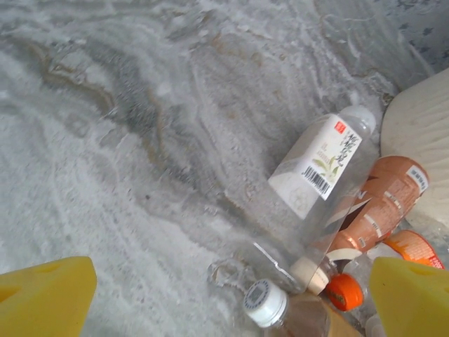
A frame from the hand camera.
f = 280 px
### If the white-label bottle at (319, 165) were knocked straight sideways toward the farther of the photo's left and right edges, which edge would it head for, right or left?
left

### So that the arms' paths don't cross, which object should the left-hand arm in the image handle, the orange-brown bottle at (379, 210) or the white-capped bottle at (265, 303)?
the white-capped bottle

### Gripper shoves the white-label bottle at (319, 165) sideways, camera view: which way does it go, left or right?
right

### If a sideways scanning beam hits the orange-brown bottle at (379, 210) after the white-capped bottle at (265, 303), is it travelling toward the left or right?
right

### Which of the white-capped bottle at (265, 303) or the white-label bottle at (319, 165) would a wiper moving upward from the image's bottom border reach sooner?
the white-capped bottle

